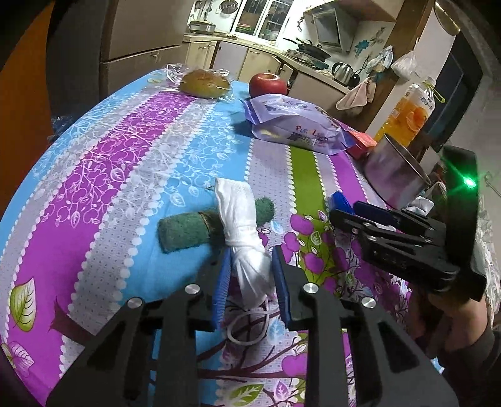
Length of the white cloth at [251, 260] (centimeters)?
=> 8.3
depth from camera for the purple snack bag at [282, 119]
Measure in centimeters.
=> 24.3
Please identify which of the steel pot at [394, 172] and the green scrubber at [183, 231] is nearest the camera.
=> green scrubber
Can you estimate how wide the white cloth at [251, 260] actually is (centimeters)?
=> 2.1
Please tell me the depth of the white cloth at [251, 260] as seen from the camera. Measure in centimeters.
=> 11.0
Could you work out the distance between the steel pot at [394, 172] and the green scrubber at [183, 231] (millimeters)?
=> 330
